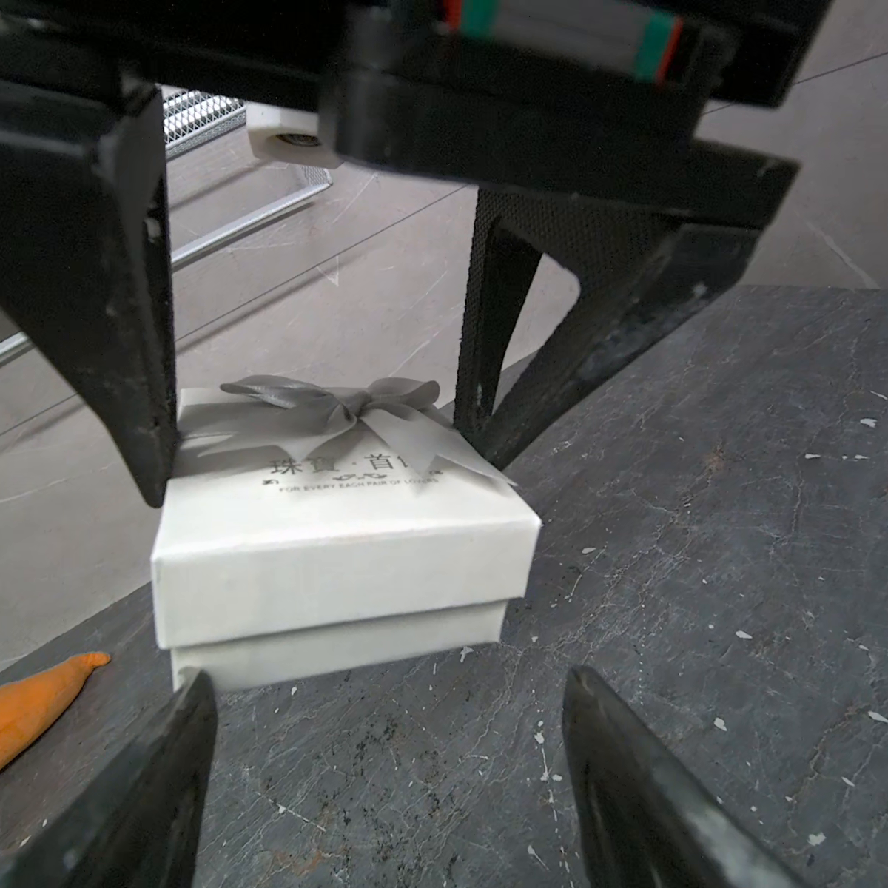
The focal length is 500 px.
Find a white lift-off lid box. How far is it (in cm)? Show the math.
Pixel: (340, 555)
Opposite edges: (154, 541), (541, 523)
Apparent size = sqrt((541 - 154)^2 + (541 - 523)^2) = 387 px
True size ≈ 7.4 cm
Distance from the camera = focal length * true size / apparent size = 500 * 7.4 / 387 = 9.6 cm
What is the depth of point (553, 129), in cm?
6.3
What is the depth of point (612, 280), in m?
0.091
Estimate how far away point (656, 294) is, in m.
0.087
